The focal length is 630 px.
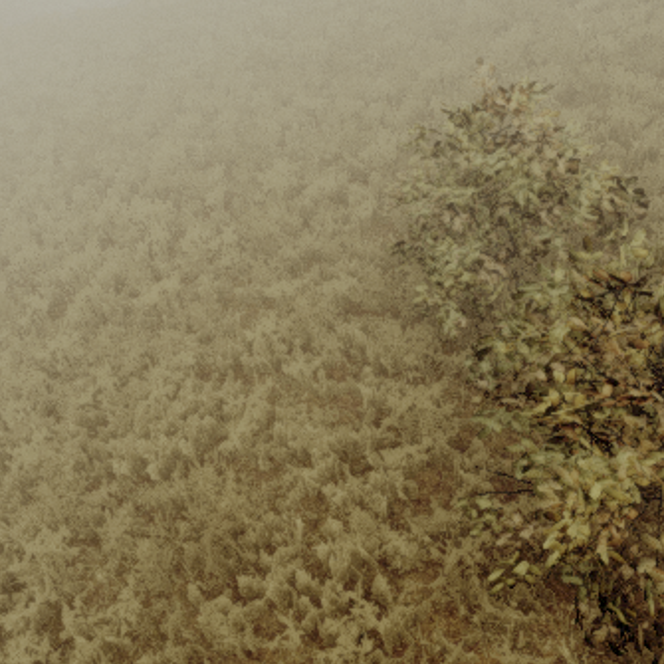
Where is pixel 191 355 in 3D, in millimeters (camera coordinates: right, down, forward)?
(-1738, 274, 7499)

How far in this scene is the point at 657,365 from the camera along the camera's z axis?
14.2 feet

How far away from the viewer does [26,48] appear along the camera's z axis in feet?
58.8

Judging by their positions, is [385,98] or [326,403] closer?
[326,403]

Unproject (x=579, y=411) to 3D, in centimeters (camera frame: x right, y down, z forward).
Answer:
(147, 47, 433)

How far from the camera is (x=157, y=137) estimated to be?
11889 mm

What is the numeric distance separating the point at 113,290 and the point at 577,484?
266 inches

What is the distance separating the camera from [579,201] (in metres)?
6.50

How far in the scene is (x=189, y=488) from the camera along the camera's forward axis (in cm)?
628

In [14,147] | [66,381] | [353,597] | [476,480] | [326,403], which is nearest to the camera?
[353,597]

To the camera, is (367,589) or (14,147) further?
(14,147)

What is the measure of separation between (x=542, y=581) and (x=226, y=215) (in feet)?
21.5

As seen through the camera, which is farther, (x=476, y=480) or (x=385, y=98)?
(x=385, y=98)

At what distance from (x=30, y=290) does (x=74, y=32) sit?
1259 cm

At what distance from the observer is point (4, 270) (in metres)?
9.51

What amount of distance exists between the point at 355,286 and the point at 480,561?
344cm

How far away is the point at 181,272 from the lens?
29.3ft

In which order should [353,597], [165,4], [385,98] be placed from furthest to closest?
[165,4] > [385,98] > [353,597]

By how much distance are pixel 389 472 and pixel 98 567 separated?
2937 mm

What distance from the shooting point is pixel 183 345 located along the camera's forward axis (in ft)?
24.8

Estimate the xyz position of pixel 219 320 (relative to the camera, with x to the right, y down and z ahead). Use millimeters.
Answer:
(-1545, -173, 8278)

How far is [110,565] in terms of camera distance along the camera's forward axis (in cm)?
583

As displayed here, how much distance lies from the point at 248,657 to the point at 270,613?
0.38m
